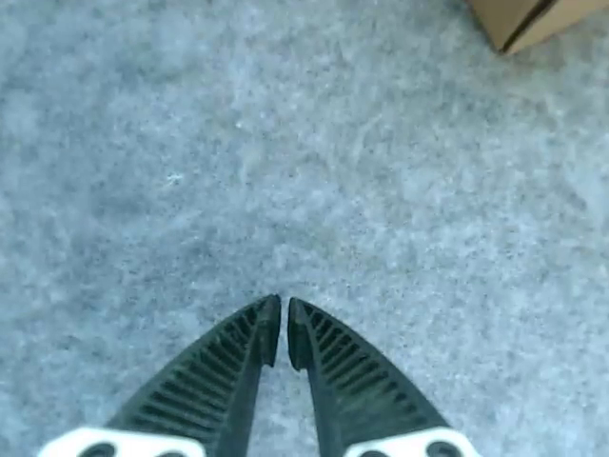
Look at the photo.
<question>Distance of pixel (450, 188) relative to pixel (206, 33) in cm? Round it. Don't use digits.</question>
<answer>Ten centimetres.</answer>
<question>How far does the camera sit from pixel (154, 120) in cm? Round it. Don't use digits.</question>
<answer>Fourteen centimetres.</answer>
<question>Quick one: depth of pixel (570, 335) in cm? Round it. Don't use digits.</question>
<answer>Fourteen centimetres.</answer>
<question>Could you estimate how far pixel (181, 21) is from the camera in cm? Round it. Don't use digits.</question>
<answer>Fifteen centimetres.</answer>
<question>Let me know the depth of pixel (203, 24). Give it in cm. Round it. Don't use digits.</question>
<answer>Fifteen centimetres.</answer>
<question>What's the range from the camera to pixel (450, 188) in cm? Round it. Don't use digits.</question>
<answer>Fourteen centimetres.</answer>
<question>how far is pixel (415, 55) from pixel (181, 21) in real life
Give it in cm. Round it. Don't use digits.</question>
<answer>Eight centimetres.</answer>
